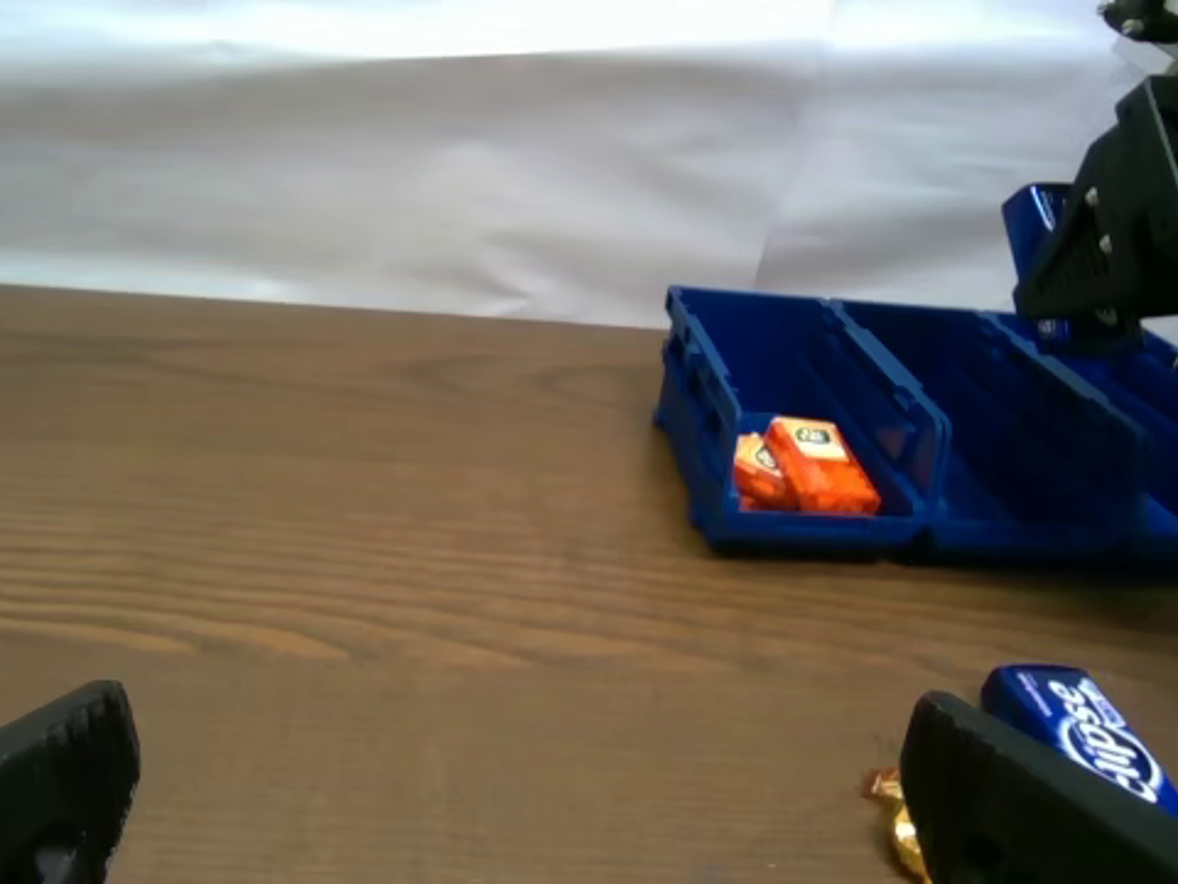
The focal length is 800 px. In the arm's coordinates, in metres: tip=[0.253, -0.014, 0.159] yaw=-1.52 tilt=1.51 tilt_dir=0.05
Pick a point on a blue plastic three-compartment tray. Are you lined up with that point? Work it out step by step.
Blue plastic three-compartment tray: at (1117, 455)
Spot straight below the gripper: below the picture
Offset right in the picture ~ 0.284 m
Offset up in the picture ~ 0.275 m
Picture right, in the arm's axes = (cos(yaw), sin(yaw)) = (cos(-1.52), sin(-1.52)) = (0.051, -0.999)
Picture up, in the arm's axes = (-sin(yaw), cos(yaw)) = (0.999, 0.051)
Move = offset right * picture right + offset up * picture up = 0.284 * (0.051, -0.999) + 0.275 * (0.999, 0.051) = (0.289, -0.270) m
New position = tip + move = (0.253, -0.014) + (0.289, -0.270) = (0.542, -0.284) m
Distance to move = sqrt(0.289**2 + (-0.270)**2) = 0.396 m
Lined up (within 0.02 m)? 0.396 >= 0.02, so no
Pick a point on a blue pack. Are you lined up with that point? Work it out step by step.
Blue pack: at (1041, 698)
Spot straight below the gripper: below the picture
Offset right in the picture ~ 0.202 m
Offset up in the picture ~ 0.152 m
Picture right, in the arm's axes = (cos(yaw), sin(yaw)) = (cos(-1.52), sin(-1.52)) = (0.051, -0.999)
Picture up, in the arm's axes = (-sin(yaw), cos(yaw)) = (0.999, 0.051)
Move = offset right * picture right + offset up * picture up = 0.202 * (0.051, -0.999) + 0.152 * (0.999, 0.051) = (0.162, -0.194) m
New position = tip + move = (0.253, -0.014) + (0.162, -0.194) = (0.415, -0.208) m
Distance to move = sqrt(0.162**2 + (-0.194)**2) = 0.253 m
Lined up (within 0.02 m)? 0.253 >= 0.02, so no
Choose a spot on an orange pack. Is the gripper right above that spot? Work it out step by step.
Orange pack: at (833, 489)
Spot straight below the gripper: below the picture
Offset right in the picture ~ 0.151 m
Offset up in the picture ~ 0.260 m
Picture right, in the arm's axes = (cos(yaw), sin(yaw)) = (cos(-1.52), sin(-1.52)) = (0.051, -0.999)
Picture up, in the arm's axes = (-sin(yaw), cos(yaw)) = (0.999, 0.051)
Move = offset right * picture right + offset up * picture up = 0.151 * (0.051, -0.999) + 0.260 * (0.999, 0.051) = (0.267, -0.138) m
New position = tip + move = (0.253, -0.014) + (0.267, -0.138) = (0.520, -0.152) m
Distance to move = sqrt(0.267**2 + (-0.138)**2) = 0.301 m
Lined up (within 0.02 m)? 0.301 >= 0.02, so no
